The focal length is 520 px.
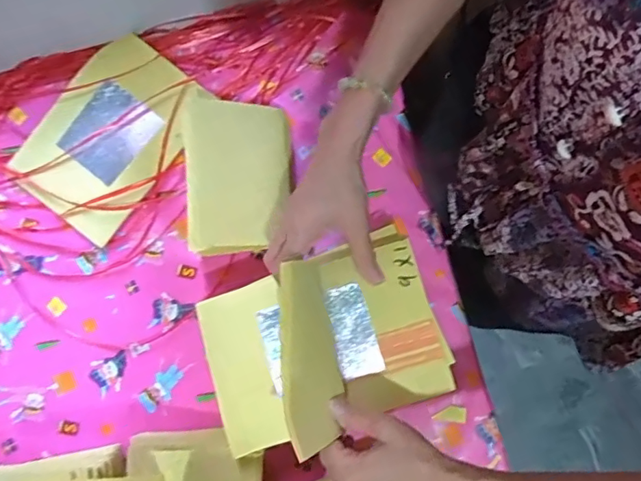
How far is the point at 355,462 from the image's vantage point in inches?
17.27

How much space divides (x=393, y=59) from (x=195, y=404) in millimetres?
445

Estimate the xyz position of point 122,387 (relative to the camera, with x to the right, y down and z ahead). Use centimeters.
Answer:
(-23.5, 17.5, 62.7)

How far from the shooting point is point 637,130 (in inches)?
9.57

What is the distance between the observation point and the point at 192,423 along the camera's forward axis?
611 millimetres

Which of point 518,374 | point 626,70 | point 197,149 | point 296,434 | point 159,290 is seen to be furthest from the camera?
point 518,374

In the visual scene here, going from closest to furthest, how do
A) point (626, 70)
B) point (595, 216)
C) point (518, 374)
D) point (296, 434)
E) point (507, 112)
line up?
point (626, 70)
point (595, 216)
point (507, 112)
point (296, 434)
point (518, 374)

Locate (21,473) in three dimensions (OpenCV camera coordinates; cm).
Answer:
(-31.0, 24.2, 55.5)

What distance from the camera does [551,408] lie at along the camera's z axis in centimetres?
131.4

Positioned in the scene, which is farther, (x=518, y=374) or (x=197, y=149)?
(x=518, y=374)

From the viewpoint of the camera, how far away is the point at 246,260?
63.7cm

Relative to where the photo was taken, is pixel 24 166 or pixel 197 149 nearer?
pixel 197 149

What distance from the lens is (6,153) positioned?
0.681m

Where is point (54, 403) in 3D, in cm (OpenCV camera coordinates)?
(-31.5, 19.3, 63.1)

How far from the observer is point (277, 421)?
1.737 feet

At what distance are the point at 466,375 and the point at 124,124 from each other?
0.521m

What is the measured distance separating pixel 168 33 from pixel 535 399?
1201 mm

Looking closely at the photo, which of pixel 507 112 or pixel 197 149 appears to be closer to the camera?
pixel 507 112

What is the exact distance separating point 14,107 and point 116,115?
142 millimetres

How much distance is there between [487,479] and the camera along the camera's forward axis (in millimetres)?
397

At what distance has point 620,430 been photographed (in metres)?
1.301

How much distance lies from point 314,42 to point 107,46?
0.877 feet

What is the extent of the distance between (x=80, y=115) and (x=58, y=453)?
0.408 metres
